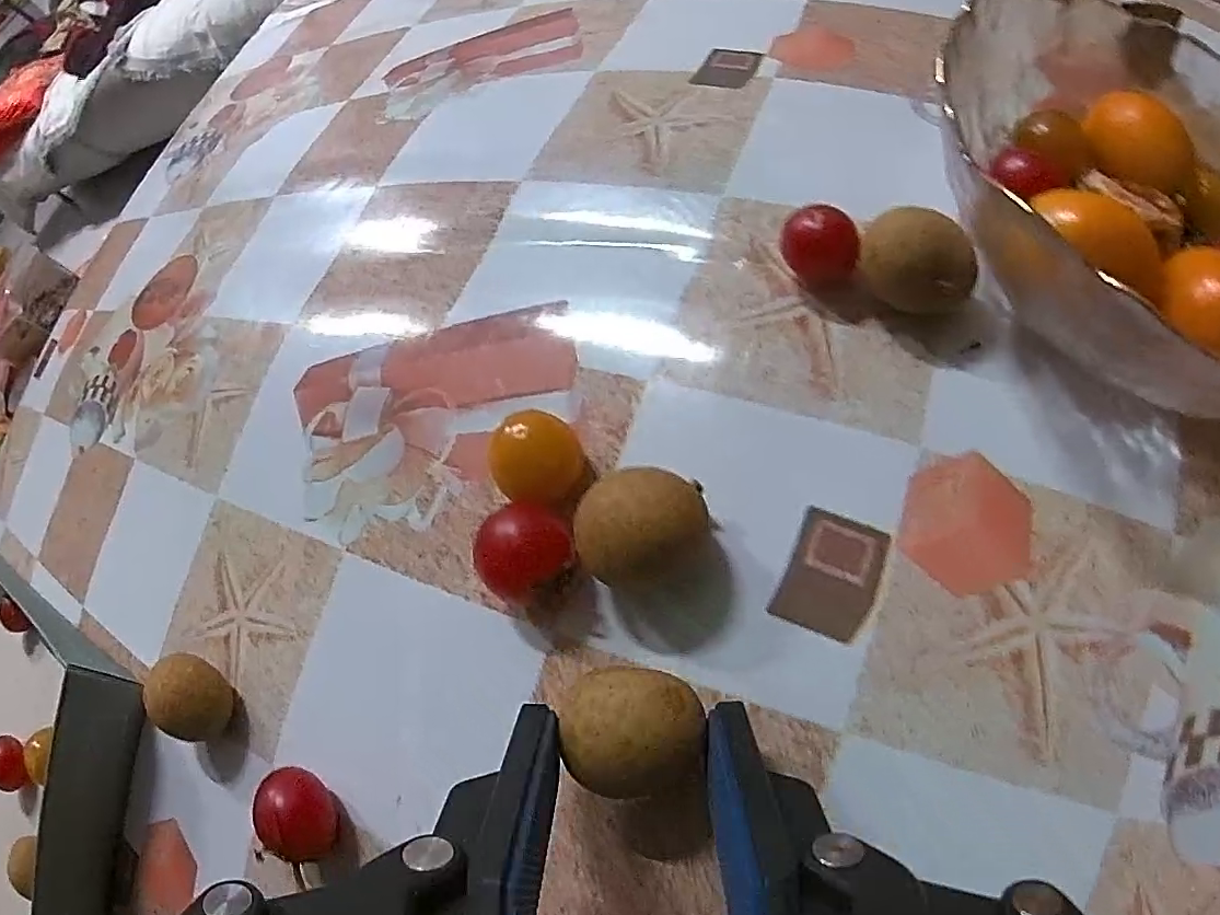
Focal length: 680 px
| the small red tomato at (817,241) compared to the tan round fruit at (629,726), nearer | The tan round fruit. |
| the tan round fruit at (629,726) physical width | 1.0 inches. |
